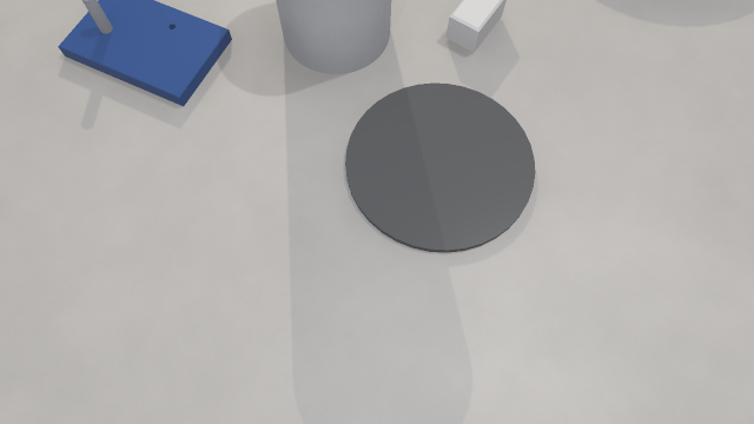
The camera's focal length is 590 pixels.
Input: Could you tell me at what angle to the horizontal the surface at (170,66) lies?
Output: 0°.
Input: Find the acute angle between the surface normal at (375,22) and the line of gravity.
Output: 90°.
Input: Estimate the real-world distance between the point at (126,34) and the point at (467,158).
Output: 21.3 cm.
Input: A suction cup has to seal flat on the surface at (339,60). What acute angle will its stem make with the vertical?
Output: 90°.
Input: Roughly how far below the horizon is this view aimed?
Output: 66°.
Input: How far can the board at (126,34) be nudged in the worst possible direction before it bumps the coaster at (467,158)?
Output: 9.6 cm.
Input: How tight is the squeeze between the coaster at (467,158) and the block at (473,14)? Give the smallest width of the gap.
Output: 2.8 cm.
